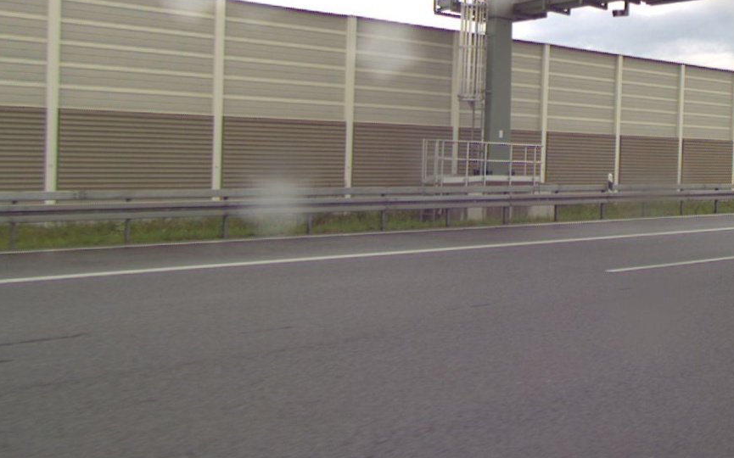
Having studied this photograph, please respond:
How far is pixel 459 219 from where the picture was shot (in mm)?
22198

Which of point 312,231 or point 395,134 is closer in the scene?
point 312,231

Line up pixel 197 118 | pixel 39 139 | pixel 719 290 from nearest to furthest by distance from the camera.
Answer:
pixel 719 290 → pixel 39 139 → pixel 197 118

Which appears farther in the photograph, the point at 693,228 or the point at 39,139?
the point at 39,139

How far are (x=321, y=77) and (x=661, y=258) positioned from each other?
44.6ft

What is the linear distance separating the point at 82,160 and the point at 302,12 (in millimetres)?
7056

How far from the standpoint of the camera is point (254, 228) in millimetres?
19207

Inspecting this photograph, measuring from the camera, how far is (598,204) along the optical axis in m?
28.9

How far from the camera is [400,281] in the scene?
10.6 m

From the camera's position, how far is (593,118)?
30.4 metres

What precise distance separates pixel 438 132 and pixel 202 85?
764cm

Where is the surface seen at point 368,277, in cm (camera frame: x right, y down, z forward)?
(4, 59, 1097)

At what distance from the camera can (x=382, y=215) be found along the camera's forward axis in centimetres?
2373

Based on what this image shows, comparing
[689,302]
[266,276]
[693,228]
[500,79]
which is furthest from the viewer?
[500,79]

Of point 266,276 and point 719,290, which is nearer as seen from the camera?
point 719,290

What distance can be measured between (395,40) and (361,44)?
1.23 metres

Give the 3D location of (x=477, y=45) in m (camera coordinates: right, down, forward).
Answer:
(3.63, -5.79, 27.14)

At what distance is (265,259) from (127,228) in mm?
8043

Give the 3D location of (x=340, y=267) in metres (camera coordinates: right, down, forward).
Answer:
(-0.34, 0.51, 11.98)

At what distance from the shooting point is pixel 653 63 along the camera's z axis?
3214cm

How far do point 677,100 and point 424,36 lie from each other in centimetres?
1312

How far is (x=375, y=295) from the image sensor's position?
952 centimetres

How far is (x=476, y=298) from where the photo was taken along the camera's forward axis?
9237mm
